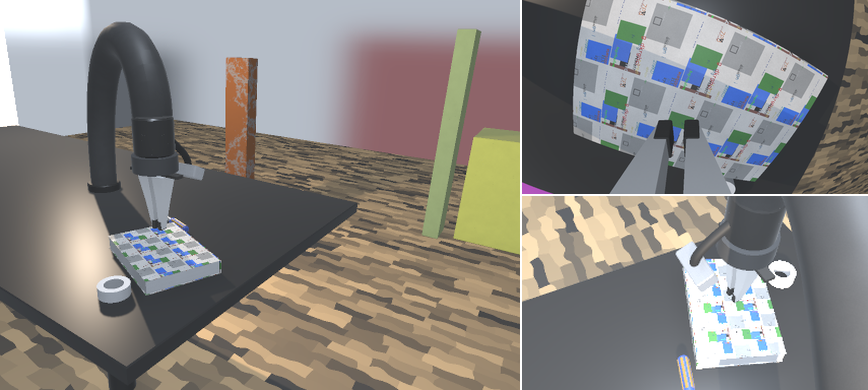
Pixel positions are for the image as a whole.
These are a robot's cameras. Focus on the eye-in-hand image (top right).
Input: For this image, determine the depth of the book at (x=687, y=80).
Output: 13.0 centimetres
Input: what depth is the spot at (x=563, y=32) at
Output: 13.1 centimetres
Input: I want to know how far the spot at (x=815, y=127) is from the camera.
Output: 19.1 centimetres
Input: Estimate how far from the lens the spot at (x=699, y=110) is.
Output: 14.2 centimetres
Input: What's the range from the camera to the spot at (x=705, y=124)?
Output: 14.8 centimetres
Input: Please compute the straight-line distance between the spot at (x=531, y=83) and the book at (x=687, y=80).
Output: 19.2 centimetres
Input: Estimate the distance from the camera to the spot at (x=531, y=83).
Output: 15.2 centimetres
